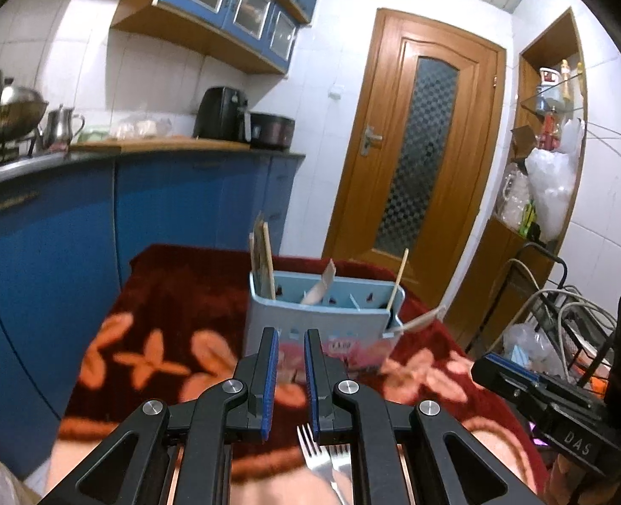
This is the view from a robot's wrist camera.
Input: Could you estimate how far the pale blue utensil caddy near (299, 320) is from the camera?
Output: about 9.5 inches
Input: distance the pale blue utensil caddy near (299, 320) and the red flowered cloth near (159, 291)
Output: about 10.0 inches
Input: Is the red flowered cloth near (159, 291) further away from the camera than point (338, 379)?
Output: yes
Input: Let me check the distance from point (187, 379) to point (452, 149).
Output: about 63.1 inches
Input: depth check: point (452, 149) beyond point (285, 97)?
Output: no
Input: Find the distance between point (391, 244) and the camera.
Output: about 62.1 inches
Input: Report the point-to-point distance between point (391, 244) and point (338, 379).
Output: about 62.1 inches
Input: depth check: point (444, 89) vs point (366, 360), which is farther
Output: point (444, 89)
